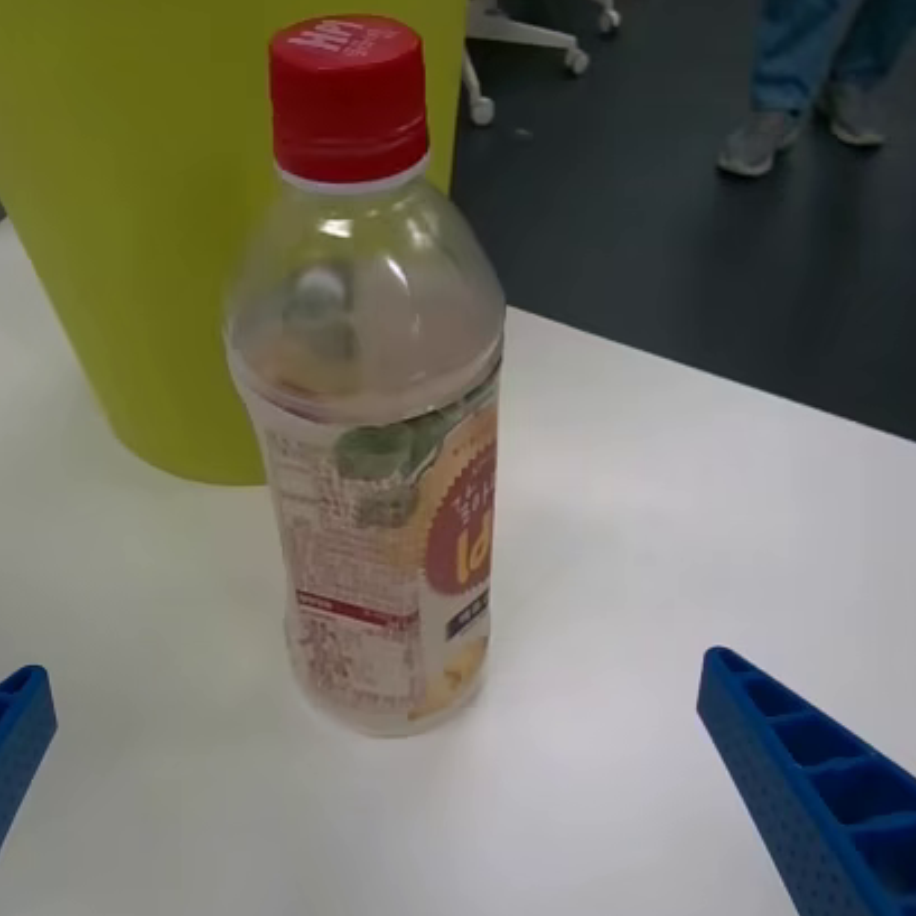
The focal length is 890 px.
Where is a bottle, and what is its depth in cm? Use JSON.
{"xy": [366, 339], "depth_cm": 18.3}
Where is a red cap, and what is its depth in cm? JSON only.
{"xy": [354, 95], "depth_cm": 16.0}
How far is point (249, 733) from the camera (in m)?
0.29
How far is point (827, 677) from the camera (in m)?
0.30
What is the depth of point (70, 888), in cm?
25.8
